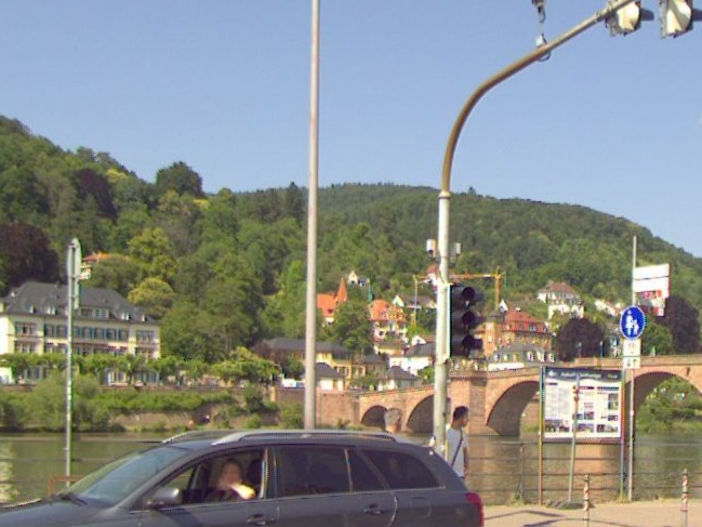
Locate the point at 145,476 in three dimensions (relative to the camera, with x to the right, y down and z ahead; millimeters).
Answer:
(-1480, 1472, 7630)

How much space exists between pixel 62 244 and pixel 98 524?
755cm

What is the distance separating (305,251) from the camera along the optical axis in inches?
485

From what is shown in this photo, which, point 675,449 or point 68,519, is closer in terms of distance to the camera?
point 68,519

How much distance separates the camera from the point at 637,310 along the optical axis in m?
19.8

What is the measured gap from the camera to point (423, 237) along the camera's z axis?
1326 cm

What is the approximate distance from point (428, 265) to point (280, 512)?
585 cm

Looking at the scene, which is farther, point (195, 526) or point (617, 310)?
point (617, 310)

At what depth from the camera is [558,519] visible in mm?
15036

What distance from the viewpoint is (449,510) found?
8660mm

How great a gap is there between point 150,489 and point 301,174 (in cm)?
562

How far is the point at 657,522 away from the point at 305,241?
692 centimetres

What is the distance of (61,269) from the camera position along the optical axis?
1411 centimetres

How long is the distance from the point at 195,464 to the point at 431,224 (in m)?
5.23

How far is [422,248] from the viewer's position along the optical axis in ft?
43.4

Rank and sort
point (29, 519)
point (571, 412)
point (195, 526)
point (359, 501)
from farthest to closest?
point (571, 412) → point (359, 501) → point (195, 526) → point (29, 519)

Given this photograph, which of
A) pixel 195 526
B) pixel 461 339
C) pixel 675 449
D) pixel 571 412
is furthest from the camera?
pixel 675 449

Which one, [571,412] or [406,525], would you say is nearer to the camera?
[406,525]

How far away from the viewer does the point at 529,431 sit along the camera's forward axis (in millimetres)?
18443

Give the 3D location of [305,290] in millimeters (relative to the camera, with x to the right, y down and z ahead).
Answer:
(-506, 299, 12193)

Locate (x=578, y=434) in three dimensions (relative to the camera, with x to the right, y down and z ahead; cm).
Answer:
(416, 297, 1909)

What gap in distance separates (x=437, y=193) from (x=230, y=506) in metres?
6.47

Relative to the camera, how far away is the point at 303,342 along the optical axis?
12.1 meters
